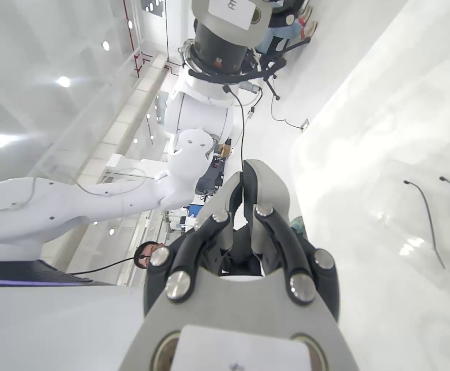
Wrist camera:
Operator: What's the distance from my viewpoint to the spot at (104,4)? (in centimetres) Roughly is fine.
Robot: That's 339cm.
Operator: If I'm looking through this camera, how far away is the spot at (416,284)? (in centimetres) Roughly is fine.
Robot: Around 17cm.
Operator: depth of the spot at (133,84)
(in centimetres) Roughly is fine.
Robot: Roughly 478cm.
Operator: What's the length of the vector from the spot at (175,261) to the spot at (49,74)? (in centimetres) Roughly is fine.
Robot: It comes to 469cm.
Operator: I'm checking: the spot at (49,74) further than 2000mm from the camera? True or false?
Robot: True.
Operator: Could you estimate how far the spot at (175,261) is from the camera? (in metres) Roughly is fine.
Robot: Somewhere near 0.07m.
